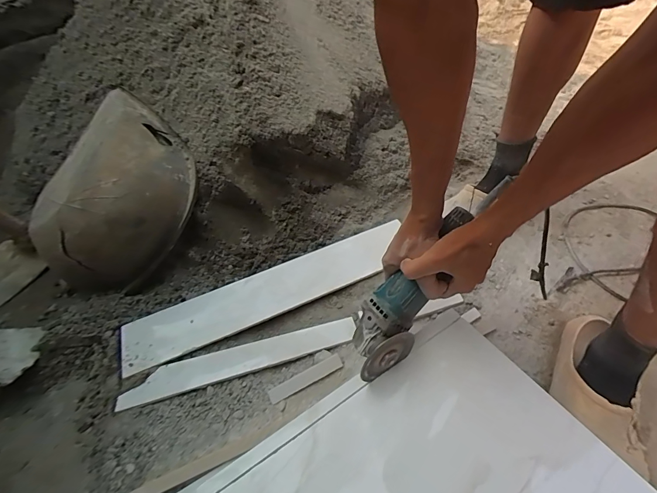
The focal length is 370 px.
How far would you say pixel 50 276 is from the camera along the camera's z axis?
90.7 centimetres

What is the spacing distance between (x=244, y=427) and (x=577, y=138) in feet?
1.91

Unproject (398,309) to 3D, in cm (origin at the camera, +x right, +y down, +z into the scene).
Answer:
(9.7, 8.5, 50.0)

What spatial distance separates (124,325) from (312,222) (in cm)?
41.6

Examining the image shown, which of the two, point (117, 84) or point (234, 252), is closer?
point (234, 252)

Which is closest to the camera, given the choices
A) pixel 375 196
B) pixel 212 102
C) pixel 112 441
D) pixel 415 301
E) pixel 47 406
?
pixel 415 301

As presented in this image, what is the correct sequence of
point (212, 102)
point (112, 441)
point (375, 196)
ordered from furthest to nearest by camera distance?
1. point (375, 196)
2. point (212, 102)
3. point (112, 441)

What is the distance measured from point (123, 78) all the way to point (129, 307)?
517 mm

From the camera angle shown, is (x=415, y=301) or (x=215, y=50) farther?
(x=215, y=50)

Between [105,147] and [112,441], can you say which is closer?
[112,441]

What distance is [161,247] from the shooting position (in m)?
0.78

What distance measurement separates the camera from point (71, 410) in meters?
0.68

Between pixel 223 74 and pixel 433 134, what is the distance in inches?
23.70

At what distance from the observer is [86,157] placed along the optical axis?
776 millimetres

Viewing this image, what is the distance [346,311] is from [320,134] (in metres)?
0.39

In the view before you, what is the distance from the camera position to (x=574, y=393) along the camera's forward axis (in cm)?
46.3

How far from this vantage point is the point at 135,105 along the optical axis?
88.2cm

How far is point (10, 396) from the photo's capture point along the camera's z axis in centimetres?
69.9

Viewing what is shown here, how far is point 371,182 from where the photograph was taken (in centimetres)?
91.0

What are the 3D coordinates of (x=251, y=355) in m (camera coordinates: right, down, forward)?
(-0.131, 0.191, 0.674)

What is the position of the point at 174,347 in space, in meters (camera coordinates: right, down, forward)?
(-0.270, 0.181, 0.703)

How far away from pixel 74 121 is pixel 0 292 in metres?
0.42

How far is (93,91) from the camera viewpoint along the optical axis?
3.098 feet
